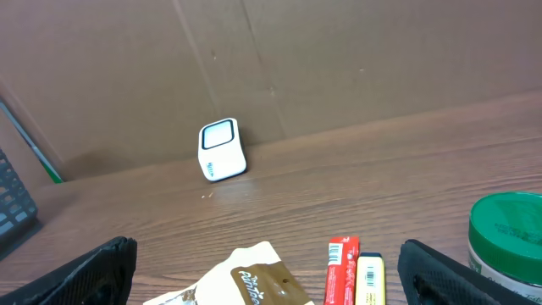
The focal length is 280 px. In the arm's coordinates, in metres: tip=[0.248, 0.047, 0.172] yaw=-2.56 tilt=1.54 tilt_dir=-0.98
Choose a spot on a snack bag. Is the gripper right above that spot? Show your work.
Snack bag: at (255, 284)
Spot straight below the gripper: below the image
Gap right in the image ≈ -0.067 m
Gap up in the image ≈ 0.123 m
Image right, in the arm's axes = (cos(yaw), sin(yaw)) = (cos(-2.56), sin(-2.56)) = (-0.836, -0.549)
Image up, in the arm's axes = (-sin(yaw), cos(yaw)) = (0.549, -0.836)
Move = gap right × image right + gap up × image up = -0.067 × (-0.836, -0.549) + 0.123 × (0.549, -0.836) = (0.124, -0.066) m
Target = tip + move = (0.248, 0.047) + (0.124, -0.066) = (0.372, -0.019) m
Distance to move = √(0.124² + (-0.066)²) = 0.140 m
Lined up (within 0.02 m)? 0.140 ≥ 0.02, so no
